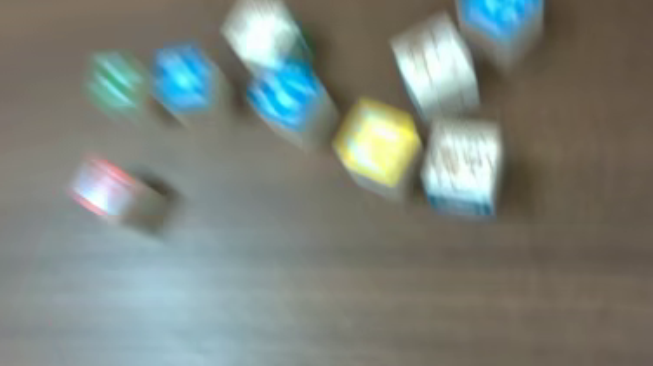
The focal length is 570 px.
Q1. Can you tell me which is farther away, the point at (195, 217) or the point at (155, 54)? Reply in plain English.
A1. Out of the point at (195, 217) and the point at (155, 54), the one further from the camera is the point at (155, 54).

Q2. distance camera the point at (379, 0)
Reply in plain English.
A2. The distance from the camera to the point at (379, 0) comes out to 13.6in.

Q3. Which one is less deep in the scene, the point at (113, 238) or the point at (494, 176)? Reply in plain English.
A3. Depth-wise, of the point at (113, 238) and the point at (494, 176), the nearer is the point at (494, 176).

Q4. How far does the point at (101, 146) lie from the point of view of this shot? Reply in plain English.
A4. The range from the camera to the point at (101, 146) is 14.7in.

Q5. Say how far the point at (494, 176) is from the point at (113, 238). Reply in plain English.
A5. Going straight from the point at (494, 176) to the point at (113, 238) covers 9.1in.

